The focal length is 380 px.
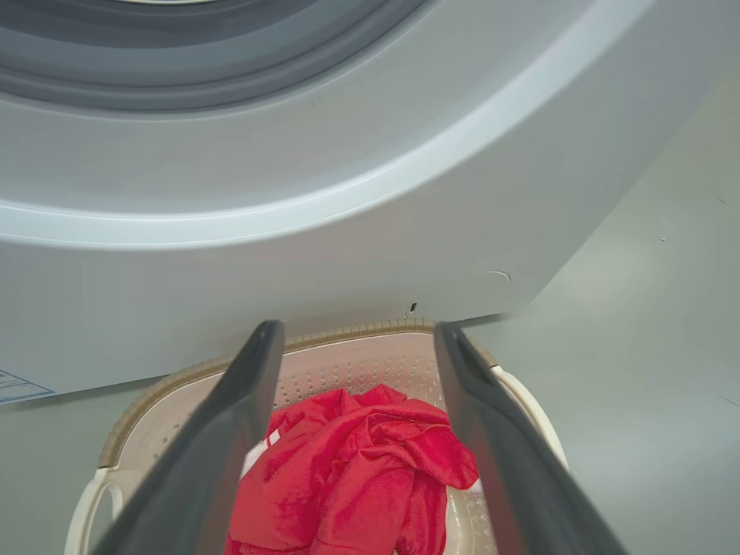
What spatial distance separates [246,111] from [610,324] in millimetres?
465

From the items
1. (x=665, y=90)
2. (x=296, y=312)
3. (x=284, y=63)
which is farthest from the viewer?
(x=296, y=312)

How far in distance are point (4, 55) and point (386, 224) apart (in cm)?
19.4

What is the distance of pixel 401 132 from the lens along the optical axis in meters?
0.202

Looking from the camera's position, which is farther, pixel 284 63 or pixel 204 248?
pixel 204 248

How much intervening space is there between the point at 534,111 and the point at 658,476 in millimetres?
381

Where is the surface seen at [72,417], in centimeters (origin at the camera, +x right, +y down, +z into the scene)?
(-29.1, 13.8, 35.5)

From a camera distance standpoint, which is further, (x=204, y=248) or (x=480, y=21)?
(x=204, y=248)

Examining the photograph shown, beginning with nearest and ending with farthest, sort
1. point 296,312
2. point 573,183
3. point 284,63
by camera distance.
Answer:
point 284,63 < point 573,183 < point 296,312

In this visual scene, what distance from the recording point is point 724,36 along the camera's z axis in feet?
0.573

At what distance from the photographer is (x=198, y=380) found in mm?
257

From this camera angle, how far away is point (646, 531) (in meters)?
0.331

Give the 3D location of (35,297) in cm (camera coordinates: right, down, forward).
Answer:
(-20.2, 1.3, 21.6)

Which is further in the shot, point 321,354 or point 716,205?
point 716,205

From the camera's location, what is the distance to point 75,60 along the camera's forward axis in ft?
0.470

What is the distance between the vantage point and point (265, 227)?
0.221m

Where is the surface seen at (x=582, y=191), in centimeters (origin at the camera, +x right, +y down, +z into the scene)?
(14.9, -6.0, 26.1)

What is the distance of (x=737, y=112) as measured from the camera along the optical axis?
0.763 meters

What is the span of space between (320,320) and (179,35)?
9.18 inches

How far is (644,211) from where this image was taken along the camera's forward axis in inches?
22.59

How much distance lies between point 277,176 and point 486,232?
154mm

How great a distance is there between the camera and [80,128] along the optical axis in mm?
161

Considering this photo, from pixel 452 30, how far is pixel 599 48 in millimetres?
68
